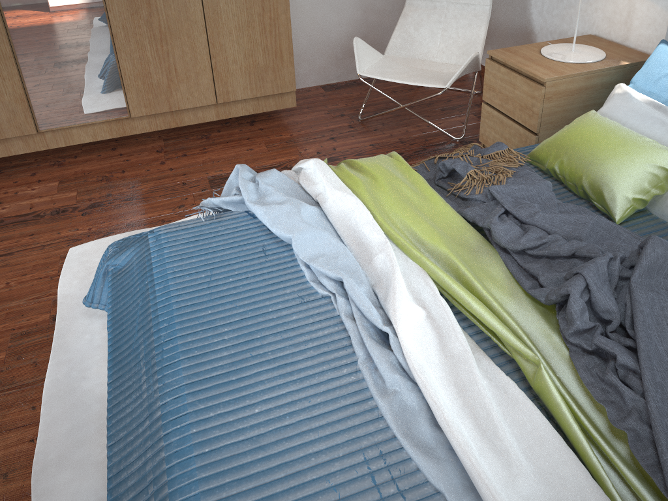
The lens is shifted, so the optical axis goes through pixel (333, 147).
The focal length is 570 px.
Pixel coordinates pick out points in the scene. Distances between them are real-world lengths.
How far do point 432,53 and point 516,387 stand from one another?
7.85 ft

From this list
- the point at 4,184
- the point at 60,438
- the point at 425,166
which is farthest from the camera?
the point at 4,184

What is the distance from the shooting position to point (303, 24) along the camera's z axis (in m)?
3.63

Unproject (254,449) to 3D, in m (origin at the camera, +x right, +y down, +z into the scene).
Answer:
(-0.16, 0.62, 1.16)

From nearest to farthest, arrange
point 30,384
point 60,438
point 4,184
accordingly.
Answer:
point 60,438
point 30,384
point 4,184

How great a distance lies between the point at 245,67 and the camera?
300cm

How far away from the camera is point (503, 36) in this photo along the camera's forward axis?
3642 mm

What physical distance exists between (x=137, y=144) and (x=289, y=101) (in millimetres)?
872

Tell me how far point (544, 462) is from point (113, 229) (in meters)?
1.91

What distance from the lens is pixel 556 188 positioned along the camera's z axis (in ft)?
6.56

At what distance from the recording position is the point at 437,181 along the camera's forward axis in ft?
6.63

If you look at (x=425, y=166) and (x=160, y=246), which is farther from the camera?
(x=425, y=166)

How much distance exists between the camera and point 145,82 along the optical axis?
285 centimetres

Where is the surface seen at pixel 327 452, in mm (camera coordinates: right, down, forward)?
(-13, 616, 1149)

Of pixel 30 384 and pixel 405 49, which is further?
pixel 405 49

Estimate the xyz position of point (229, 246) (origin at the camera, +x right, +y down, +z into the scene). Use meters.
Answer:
(-0.33, 0.31, 1.78)

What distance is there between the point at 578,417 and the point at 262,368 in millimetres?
690

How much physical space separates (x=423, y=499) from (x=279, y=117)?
253cm

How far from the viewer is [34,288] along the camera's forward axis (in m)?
2.10

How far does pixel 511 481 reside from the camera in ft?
3.40

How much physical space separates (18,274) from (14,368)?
19.8 inches

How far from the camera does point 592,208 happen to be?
188cm

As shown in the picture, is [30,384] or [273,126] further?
[273,126]
